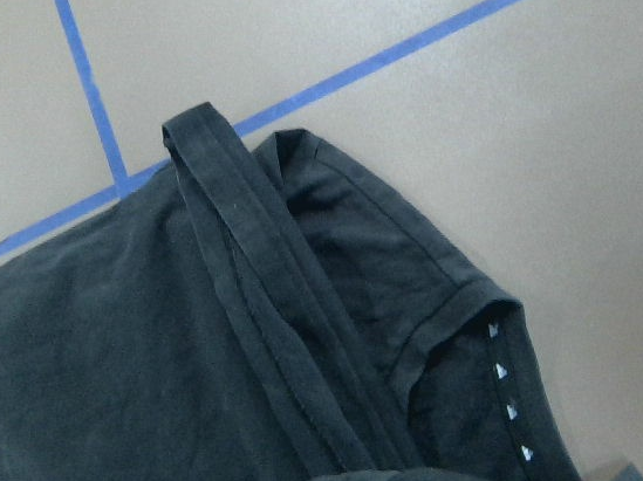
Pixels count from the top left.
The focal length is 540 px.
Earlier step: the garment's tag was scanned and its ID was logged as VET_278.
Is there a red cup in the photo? No, there is no red cup in the photo.
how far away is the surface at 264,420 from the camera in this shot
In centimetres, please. Approximately 28.4 centimeters.
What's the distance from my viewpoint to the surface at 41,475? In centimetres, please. Somewhere near 30.2 centimeters.
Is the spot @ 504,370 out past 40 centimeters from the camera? no
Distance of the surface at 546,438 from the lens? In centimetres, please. It's about 26.4 centimeters away.
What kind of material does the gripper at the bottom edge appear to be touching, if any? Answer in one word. Fabric
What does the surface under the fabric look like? It is a plain, light beige or greyish surface marked with blue lines.
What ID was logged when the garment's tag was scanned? VET_278
